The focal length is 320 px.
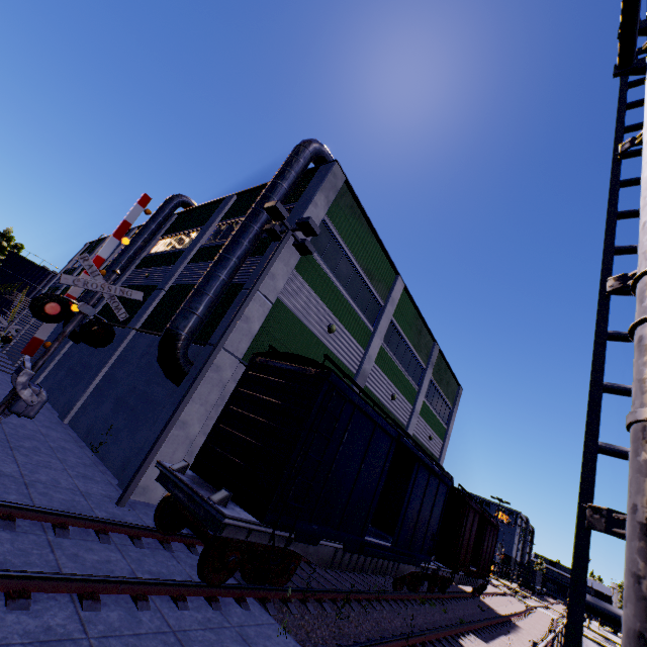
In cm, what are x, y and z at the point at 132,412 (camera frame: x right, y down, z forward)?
(-705, 331, 1197)

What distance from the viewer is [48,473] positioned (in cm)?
807

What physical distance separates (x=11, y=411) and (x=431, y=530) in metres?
14.7

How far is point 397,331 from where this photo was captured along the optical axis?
68.7 ft

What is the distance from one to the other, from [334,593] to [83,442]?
10738 mm

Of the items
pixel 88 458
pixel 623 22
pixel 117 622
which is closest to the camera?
pixel 623 22

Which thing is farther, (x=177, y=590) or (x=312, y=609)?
(x=312, y=609)

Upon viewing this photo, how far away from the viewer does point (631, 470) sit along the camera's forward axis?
180 cm

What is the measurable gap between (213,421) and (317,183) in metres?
10.8

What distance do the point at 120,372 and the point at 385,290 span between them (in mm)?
14309

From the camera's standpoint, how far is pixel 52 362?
20.2 m

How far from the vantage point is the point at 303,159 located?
14523mm

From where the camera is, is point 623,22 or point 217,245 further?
point 217,245

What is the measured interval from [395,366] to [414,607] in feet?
38.8

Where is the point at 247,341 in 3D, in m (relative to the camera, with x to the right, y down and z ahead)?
(-2.77, 0.64, 11.76)

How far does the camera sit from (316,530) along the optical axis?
25.1 feet

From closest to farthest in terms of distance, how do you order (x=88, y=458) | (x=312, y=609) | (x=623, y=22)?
(x=623, y=22) < (x=312, y=609) < (x=88, y=458)

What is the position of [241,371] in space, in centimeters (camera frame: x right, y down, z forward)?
(-303, 177, 1191)

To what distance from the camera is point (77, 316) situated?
852 cm

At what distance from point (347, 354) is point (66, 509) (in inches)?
483

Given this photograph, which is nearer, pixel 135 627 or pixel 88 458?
pixel 135 627

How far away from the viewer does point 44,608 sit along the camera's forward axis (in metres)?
4.01

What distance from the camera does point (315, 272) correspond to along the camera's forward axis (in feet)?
47.9
